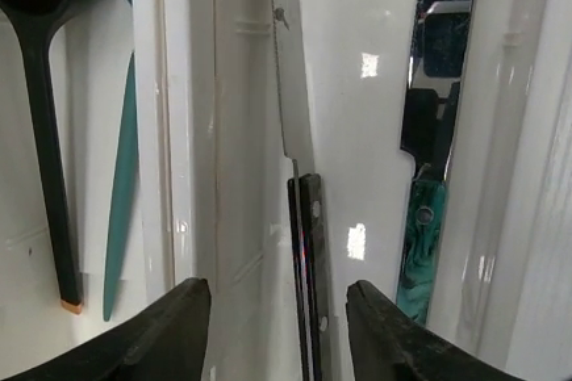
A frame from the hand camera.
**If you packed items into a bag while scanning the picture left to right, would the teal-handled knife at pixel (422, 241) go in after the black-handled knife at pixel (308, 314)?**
yes

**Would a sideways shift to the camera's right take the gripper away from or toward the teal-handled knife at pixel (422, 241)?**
toward

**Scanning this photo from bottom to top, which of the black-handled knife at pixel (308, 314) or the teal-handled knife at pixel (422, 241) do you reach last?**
the teal-handled knife

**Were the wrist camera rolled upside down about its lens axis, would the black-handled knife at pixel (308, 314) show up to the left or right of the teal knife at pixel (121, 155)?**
left

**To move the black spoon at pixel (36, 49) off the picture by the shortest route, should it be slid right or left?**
left

